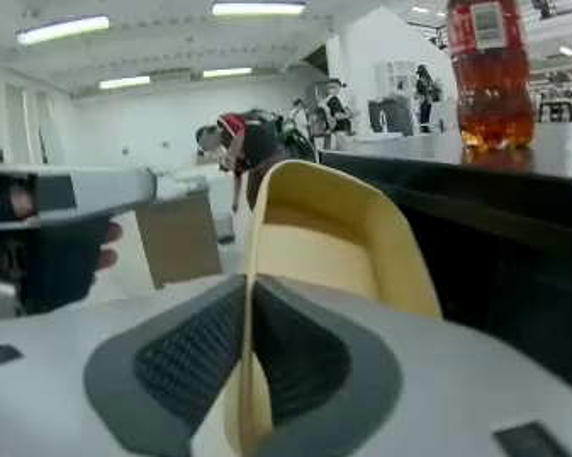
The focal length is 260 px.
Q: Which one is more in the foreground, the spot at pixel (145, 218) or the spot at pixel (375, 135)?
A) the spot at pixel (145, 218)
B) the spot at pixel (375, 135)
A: A
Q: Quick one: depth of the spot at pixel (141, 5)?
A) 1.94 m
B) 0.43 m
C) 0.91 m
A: A
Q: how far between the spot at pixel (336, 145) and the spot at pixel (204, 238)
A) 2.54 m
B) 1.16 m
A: A
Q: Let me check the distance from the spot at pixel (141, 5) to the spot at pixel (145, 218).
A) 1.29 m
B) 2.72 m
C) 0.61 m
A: B
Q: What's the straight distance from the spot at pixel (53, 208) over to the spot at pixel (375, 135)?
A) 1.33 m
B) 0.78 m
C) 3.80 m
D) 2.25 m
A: C
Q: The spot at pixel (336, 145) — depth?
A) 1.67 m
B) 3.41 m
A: B
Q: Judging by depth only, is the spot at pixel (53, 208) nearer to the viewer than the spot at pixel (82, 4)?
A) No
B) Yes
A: B
